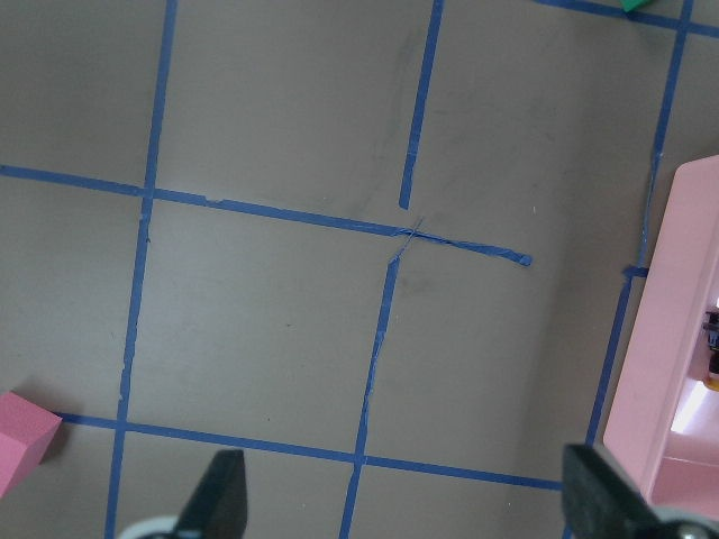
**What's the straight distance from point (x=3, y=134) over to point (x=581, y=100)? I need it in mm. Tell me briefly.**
roughly 538 mm

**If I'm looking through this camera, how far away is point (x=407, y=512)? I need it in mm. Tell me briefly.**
I'd estimate 547 mm.

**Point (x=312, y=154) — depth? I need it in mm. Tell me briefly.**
Point (x=312, y=154) sits about 490 mm away.

